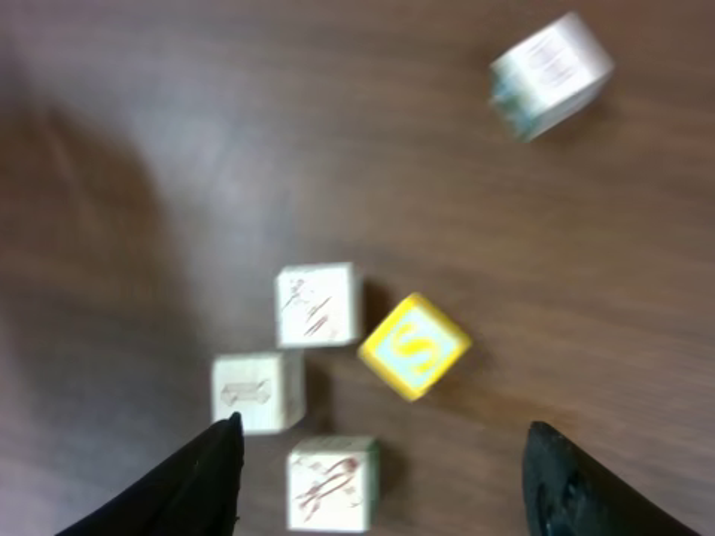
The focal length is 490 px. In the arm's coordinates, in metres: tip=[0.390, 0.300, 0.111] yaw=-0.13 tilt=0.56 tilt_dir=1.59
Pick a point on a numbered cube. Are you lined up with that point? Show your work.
Numbered cube: pixel (414, 344)
Spot straight below the gripper: (405, 389)
Error right in the picture: about 0.004 m
Error up in the picture: about 0.017 m
Picture right, in the arm's axes = (cos(yaw), sin(yaw)) = (cos(-0.13), sin(-0.13)) = (0.992, -0.130)
Picture up, in the arm's axes = (-sin(yaw), cos(yaw)) = (0.130, 0.992)
Move = error right * picture right + error up * picture up = 0.004 * (0.992, -0.130) + 0.017 * (0.130, 0.992) = (0.006, 0.016) m
New position = tip + move = (0.390, 0.300) + (0.006, 0.016) = (0.396, 0.316) m
Distance to move = sqrt(0.006^2 + 0.016^2) = 0.017 m
Lined up (within 0.02 m)? 0.017 < 0.02, so yes
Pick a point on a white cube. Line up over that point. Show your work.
White cube: pixel (256, 378)
Spot straight below the gripper: (405, 389)
Error right in the picture: about -0.058 m
Error up in the picture: about 0.003 m
Picture right, in the arm's axes = (cos(yaw), sin(yaw)) = (cos(-0.13), sin(-0.13)) = (0.992, -0.130)
Picture up, in the arm's axes = (-sin(yaw), cos(yaw)) = (0.130, 0.992)
Move = error right * picture right + error up * picture up = -0.058 * (0.992, -0.130) + 0.003 * (0.130, 0.992) = (-0.057, 0.011) m
New position = tip + move = (0.390, 0.300) + (-0.057, 0.011) = (0.333, 0.311) m
Distance to move = sqrt((-0.057)^2 + 0.011^2) = 0.058 m
Lined up before the move (within 0.02 m)? 0.058 >= 0.02, so no
